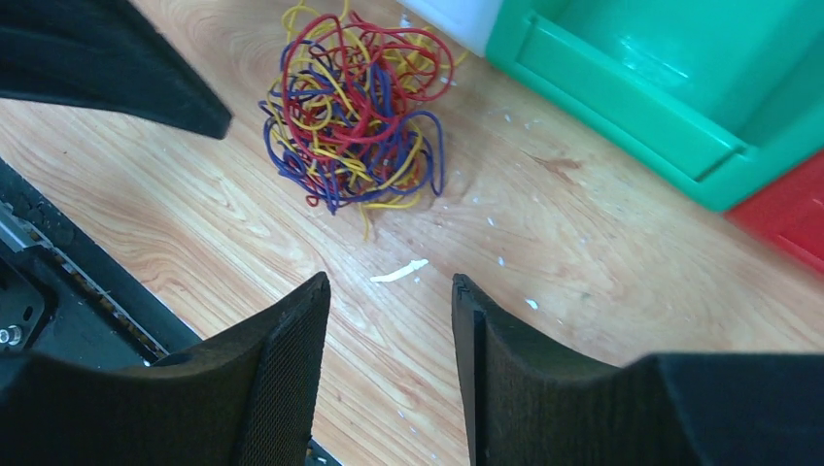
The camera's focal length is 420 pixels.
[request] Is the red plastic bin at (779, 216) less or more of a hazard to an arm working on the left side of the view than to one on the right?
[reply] less
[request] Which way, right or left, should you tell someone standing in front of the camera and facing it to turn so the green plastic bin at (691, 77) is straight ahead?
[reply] left
